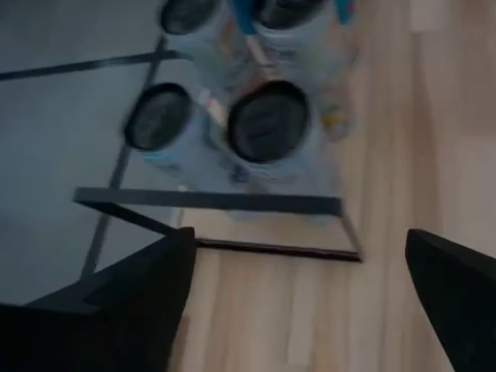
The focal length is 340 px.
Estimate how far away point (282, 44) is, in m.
0.231
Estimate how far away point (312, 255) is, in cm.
36.0
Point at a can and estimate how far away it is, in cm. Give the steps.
Location: (197, 21)
Opposite edges: (186, 56), (239, 31)
Apparent size = √((239 - 186)² + (56 - 31)²) = 59 px
Physical size ≈ 4.7 cm
Depth = focal length · physical size / apparent size = 340 · 4.7 / 59 = 27.1 cm
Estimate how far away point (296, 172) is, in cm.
19.9
